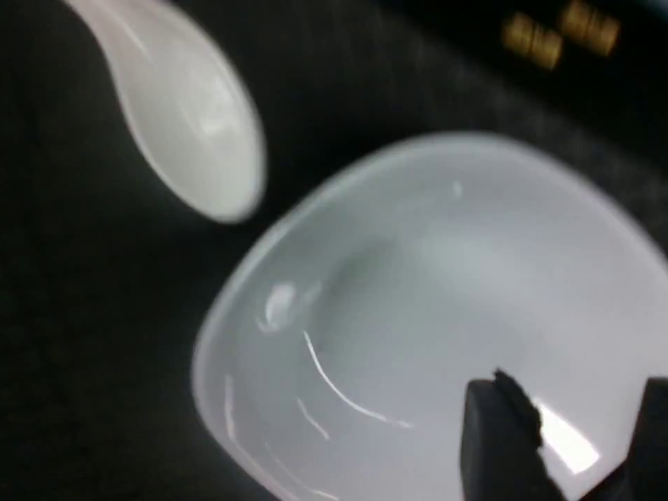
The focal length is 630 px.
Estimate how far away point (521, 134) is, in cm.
19.1
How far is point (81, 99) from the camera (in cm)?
17.8
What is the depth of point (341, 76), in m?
0.184
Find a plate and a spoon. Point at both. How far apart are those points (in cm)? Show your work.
Plate: pixel (436, 293), depth ≈ 19.2 cm
Spoon: pixel (186, 119), depth ≈ 18.1 cm
Offset across the image ≈ 8.9 cm
Depth offset = 19.2 − 18.1 = 1.1 cm
Straight-line distance = √(offset across the image² + depth offset²) = √(8.9² + 1.1²) = 9.0 cm
